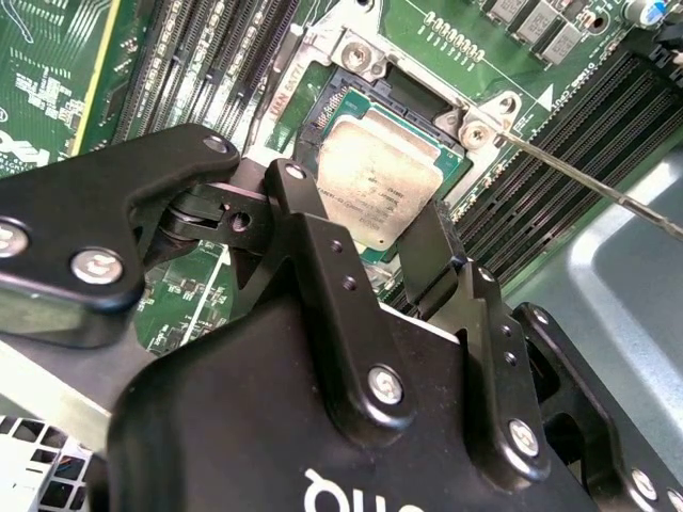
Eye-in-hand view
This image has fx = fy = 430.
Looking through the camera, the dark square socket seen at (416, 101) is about 5.3 in away.
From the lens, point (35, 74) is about 5.0 in away.
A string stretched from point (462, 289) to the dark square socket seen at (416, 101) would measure 2.4 in.
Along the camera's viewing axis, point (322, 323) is 2.9 in out.
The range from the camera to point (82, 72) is 5.0 in.
